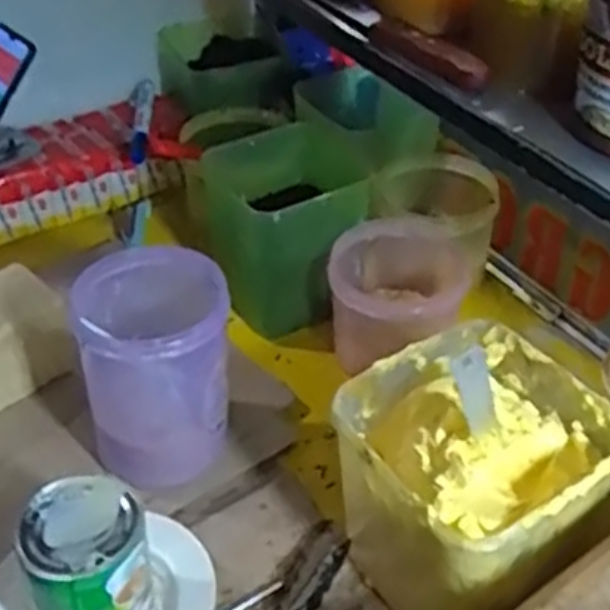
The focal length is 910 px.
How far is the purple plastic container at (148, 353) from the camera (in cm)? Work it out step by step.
Opposite edges: (148, 246), (148, 489)
True size ≈ 18.7 cm
Size in pixels = 489 - 246 = 243 px
Depth = focal length × true size / size in pixels = 910 × 18.7 / 243 = 70.0 cm
